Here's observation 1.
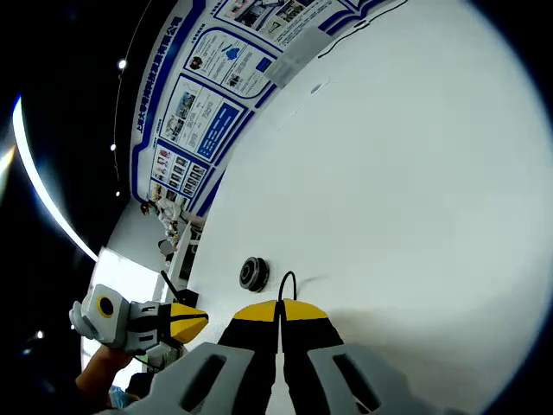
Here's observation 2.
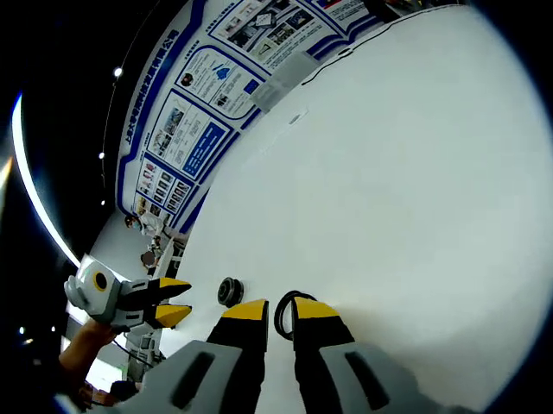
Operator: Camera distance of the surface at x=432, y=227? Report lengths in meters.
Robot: 0.09 m.
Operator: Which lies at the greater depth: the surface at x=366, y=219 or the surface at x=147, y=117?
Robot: The surface at x=147, y=117.
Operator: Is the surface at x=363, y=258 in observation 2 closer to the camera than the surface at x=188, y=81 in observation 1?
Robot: Yes.
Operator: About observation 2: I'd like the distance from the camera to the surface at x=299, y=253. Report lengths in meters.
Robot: 0.19 m.
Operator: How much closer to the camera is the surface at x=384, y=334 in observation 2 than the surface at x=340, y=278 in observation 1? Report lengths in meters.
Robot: 0.05 m.
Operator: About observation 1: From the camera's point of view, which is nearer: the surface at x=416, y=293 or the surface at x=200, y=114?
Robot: The surface at x=416, y=293.
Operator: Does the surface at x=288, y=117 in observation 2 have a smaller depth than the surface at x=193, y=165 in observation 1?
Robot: Yes.
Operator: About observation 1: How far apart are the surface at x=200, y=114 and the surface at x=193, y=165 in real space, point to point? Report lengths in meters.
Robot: 0.97 m.
